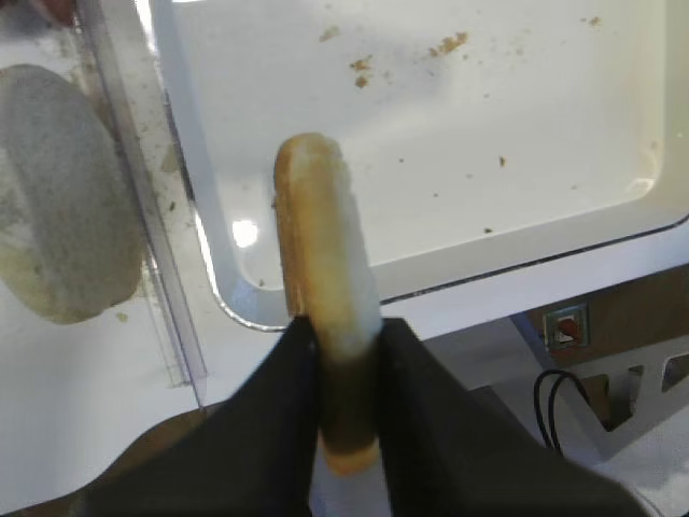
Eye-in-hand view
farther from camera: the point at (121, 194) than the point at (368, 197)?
no
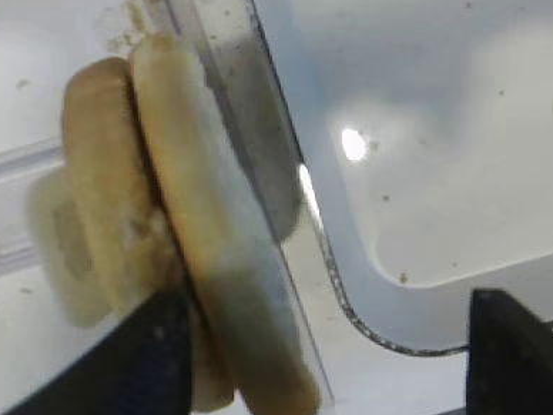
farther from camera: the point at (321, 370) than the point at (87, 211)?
yes
